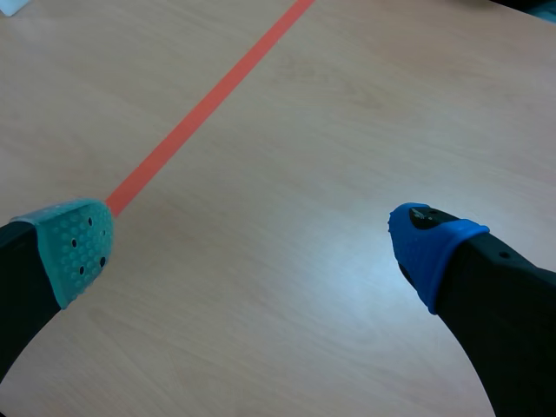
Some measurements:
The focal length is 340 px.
Q: How far away does the surface at <446, 122> sit from the point where this was shot? Use m. Number only.
A: 0.376
Q: Tell me how far into the scene the surface at <252, 169> sits, measured from the camera. Use m. Number only.
A: 0.334
Q: What depth would a depth sensor at the camera report for the surface at <506, 121>? Use m. Number only.
A: 0.381
